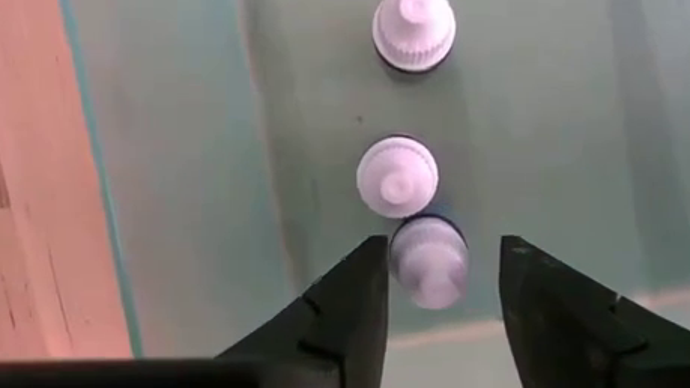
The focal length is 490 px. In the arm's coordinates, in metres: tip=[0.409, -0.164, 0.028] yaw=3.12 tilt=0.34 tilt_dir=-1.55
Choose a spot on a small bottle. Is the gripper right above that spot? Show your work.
Small bottle: pixel (429, 245)
Going straight down, the gripper lands at: (447, 254)
Gap right in the picture ≈ -0.004 m
Gap up in the picture ≈ 0.003 m
Picture right, in the arm's axes = (cos(yaw), sin(yaw)) = (cos(3.12), sin(3.12)) = (-1.000, 0.022)
Picture up, in the arm's axes = (-sin(yaw), cos(yaw)) = (-0.022, -1.000)
Move = gap right · picture right + gap up · picture up = -0.004 · (-1.000, 0.022) + 0.003 · (-0.022, -1.000) = (0.004, -0.003) m
Goal = tip + move = (0.409, -0.164) + (0.004, -0.003) = (0.413, -0.167) m
Length of the move = √(0.004² + (-0.003)²) = 0.005 m
Lined up (within 0.02 m)? 0.005 < 0.02, so yes
